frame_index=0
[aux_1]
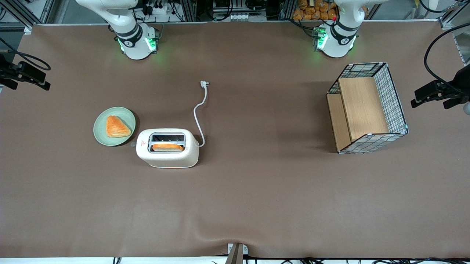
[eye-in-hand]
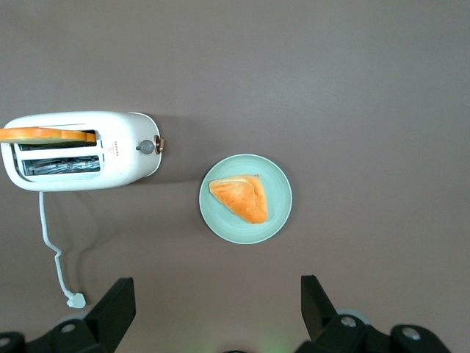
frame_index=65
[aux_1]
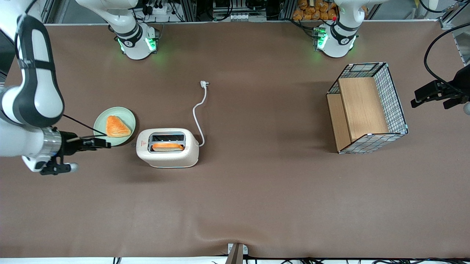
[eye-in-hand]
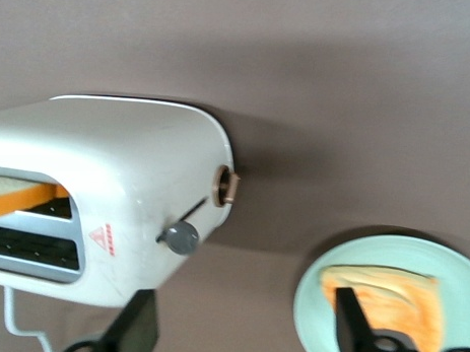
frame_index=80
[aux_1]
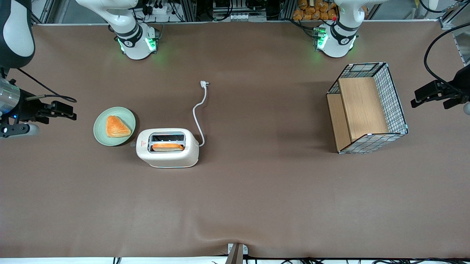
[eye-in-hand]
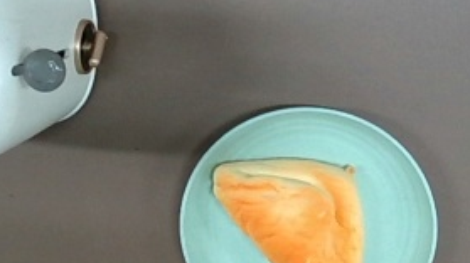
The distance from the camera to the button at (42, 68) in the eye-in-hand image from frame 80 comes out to 362 mm.
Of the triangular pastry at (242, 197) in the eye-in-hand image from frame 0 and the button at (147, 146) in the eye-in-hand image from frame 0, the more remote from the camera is the triangular pastry.
